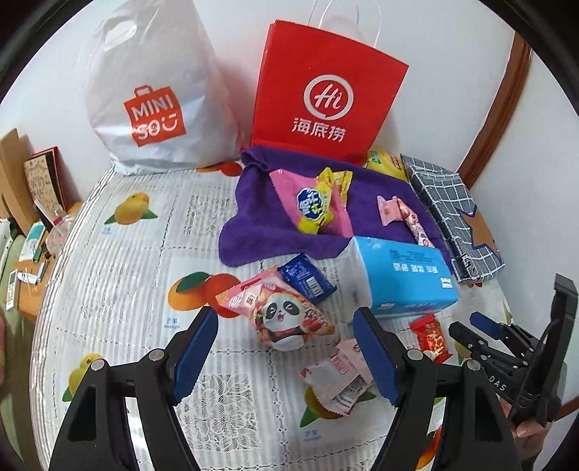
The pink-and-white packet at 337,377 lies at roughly 18 centimetres from the camera.
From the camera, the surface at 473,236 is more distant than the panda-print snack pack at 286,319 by 22 centimetres.
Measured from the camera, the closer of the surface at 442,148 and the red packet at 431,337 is the red packet at 431,337.
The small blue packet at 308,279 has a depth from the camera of 24 centimetres.
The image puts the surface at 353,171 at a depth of 40 centimetres.
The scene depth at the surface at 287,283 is 23 centimetres.
